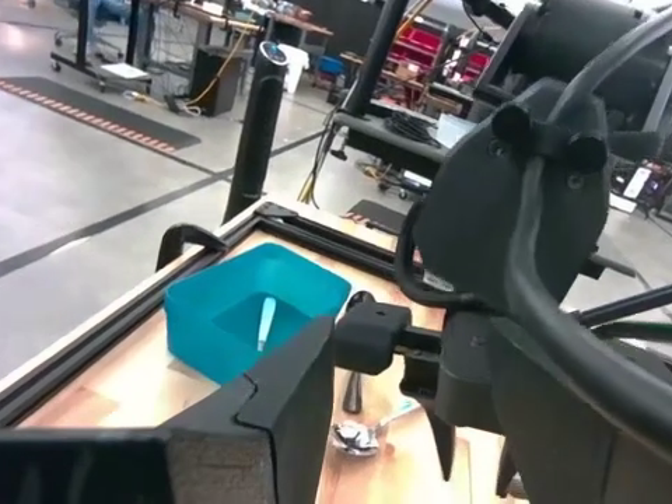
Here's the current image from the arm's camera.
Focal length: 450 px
The front-to-back separation from the spot at pixel x=627, y=268 back to the spot at pixel x=111, y=160 is 1.84 meters.
The front-to-back separation from the spot at pixel x=256, y=420 back to the spot at pixel x=21, y=144 is 2.57 meters.
The front-to-back separation from the spot at pixel x=45, y=171 back to the spot at pixel x=125, y=63 is 1.74 meters.
The actual distance between the spot at pixel x=256, y=420 and the spot at pixel x=21, y=144 is close to 3.15 meters.
In camera coordinates, the spot at pixel x=585, y=20 has a depth of 0.20 meters.
The Euclidean distance from the spot at pixel x=45, y=171 to the spot at pixel x=125, y=63 measures 2.18 meters.
